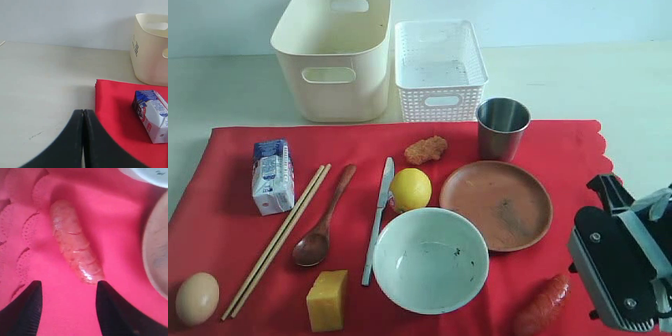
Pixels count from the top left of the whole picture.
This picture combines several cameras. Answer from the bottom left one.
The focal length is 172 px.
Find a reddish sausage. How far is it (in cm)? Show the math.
Pixel: (72, 252)
Edge pixels: (55, 202), (92, 283)
Apparent size = √((92 - 55)² + (283 - 202)²) = 89 px
True size ≈ 8.7 cm
Depth = focal length × true size / apparent size = 172 × 8.7 / 89 = 16.8 cm
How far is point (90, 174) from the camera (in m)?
0.18
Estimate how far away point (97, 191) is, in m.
0.18
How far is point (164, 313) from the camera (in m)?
0.21
